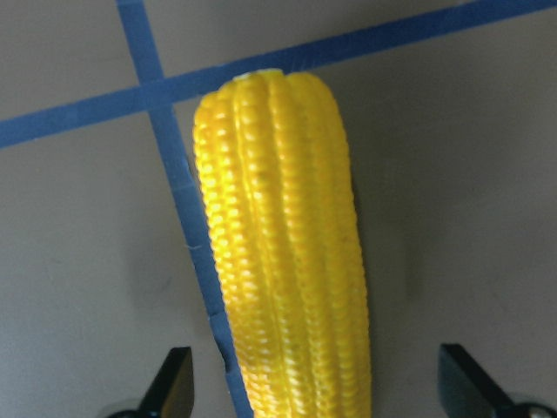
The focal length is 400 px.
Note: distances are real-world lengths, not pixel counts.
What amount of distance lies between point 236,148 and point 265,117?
0.012 m

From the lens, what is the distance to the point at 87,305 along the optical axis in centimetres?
16.7

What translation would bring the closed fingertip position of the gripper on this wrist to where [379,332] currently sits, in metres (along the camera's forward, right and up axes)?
(0.016, 0.031, 0.004)

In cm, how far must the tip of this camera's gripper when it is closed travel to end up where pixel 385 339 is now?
3.7

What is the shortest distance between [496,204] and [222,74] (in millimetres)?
126

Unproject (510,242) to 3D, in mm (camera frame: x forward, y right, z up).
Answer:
(174, 99, -15)

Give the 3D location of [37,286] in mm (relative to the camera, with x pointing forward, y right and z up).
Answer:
(164, -100, -32)

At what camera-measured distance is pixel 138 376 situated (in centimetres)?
17.2

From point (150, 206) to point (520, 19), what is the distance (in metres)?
0.168

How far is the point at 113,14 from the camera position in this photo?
0.499ft

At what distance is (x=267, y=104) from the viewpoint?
11.5 centimetres

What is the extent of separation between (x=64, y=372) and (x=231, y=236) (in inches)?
4.23

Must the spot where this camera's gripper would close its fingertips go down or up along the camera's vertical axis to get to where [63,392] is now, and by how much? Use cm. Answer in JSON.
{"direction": "down", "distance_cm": 2.0}

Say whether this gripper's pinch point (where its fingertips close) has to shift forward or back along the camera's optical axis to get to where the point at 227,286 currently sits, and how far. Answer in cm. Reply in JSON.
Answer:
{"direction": "back", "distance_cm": 2.7}

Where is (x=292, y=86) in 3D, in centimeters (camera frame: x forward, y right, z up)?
(11.7, 0.3, 3.5)

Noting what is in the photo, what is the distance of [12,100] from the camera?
15.4cm

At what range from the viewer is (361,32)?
0.520 ft

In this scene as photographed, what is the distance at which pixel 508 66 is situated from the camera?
0.539ft

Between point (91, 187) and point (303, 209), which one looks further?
point (91, 187)

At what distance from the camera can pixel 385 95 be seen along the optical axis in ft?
0.533

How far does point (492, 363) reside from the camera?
0.596 ft

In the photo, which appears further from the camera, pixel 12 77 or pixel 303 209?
pixel 12 77

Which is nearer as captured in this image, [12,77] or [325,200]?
[325,200]

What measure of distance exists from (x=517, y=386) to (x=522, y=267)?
0.184 feet

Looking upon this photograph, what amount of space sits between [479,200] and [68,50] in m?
0.176
